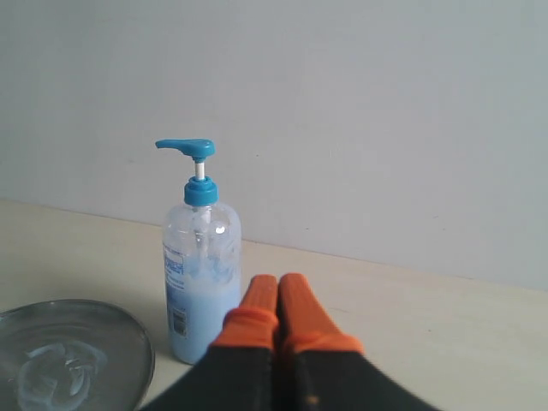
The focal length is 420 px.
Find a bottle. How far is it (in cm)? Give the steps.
Position in the image: (200, 282)
Endpoints: (163, 253), (241, 248)
Span in pixels = sqrt((241 - 163)**2 + (253 - 248)**2) = 78 px
Actual span ~ 8.3 cm
Depth = focal length * actual span / span in pixels = 420 * 8.3 / 78 = 44.7 cm
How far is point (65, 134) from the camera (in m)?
0.76
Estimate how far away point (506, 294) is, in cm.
63.8
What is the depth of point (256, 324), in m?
0.09
